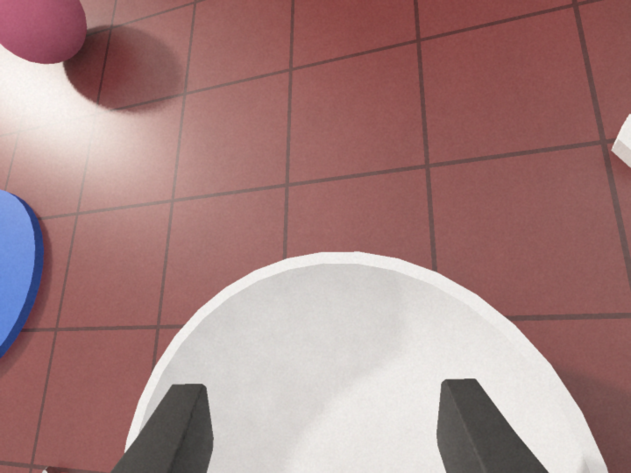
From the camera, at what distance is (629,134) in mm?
111

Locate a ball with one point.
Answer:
[42,29]

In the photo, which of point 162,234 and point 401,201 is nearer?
point 401,201

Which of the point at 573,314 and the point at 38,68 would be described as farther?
the point at 38,68

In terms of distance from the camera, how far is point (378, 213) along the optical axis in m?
0.135

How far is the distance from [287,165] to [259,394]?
7.6 cm

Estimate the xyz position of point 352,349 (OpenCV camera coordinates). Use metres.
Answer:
(0.010, 0.032, 0.121)

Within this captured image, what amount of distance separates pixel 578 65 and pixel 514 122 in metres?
0.024

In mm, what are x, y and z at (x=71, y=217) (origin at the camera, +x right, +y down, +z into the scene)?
(-102, -8, 180)

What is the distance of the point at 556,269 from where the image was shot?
4.50 inches

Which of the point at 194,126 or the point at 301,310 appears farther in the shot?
the point at 194,126

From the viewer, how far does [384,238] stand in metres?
0.132

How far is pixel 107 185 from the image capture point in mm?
179

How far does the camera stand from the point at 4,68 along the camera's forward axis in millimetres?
228

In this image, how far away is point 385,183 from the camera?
0.451 ft

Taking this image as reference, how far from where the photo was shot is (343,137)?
0.147 m

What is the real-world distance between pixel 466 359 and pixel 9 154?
220 millimetres
